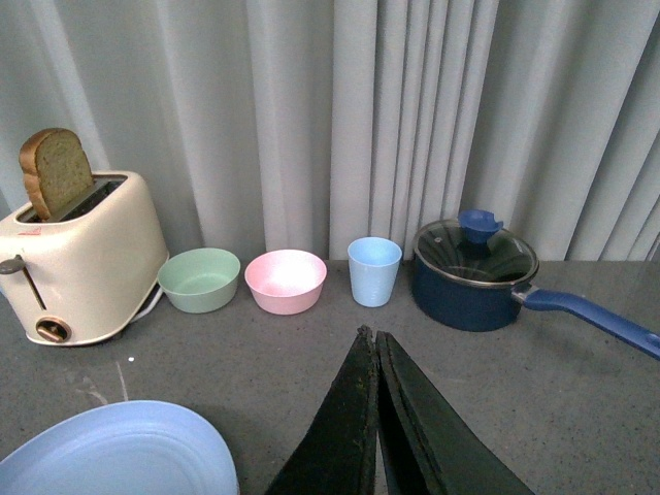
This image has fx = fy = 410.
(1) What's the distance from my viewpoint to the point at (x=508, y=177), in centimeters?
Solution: I'd estimate 62.4 cm.
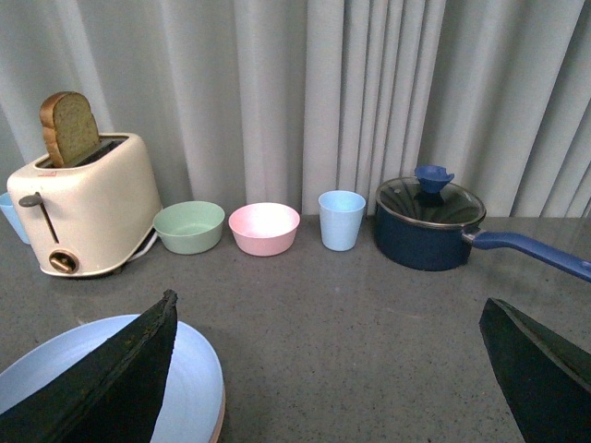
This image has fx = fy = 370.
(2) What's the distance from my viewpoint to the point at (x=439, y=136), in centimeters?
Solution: I'd estimate 66.3 cm.
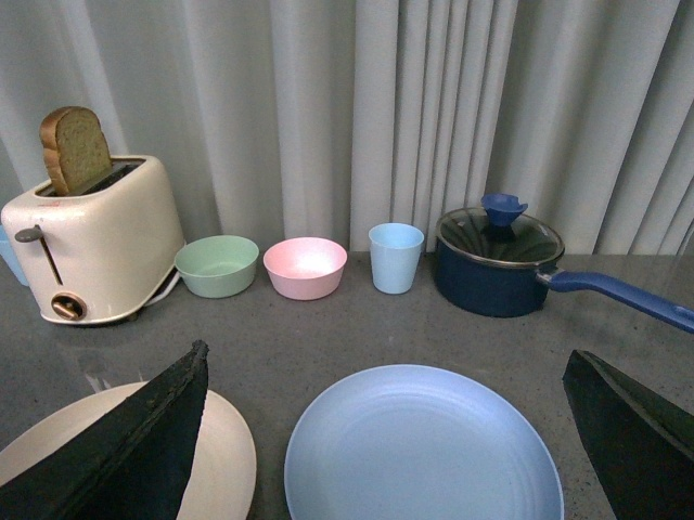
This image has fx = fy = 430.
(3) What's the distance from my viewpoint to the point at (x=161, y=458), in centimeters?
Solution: I'd estimate 7.9 cm.
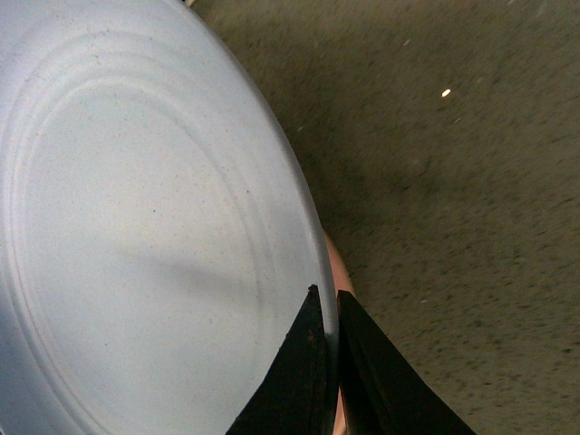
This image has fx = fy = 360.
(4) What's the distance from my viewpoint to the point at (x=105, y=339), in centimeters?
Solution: I'd estimate 15.9 cm.
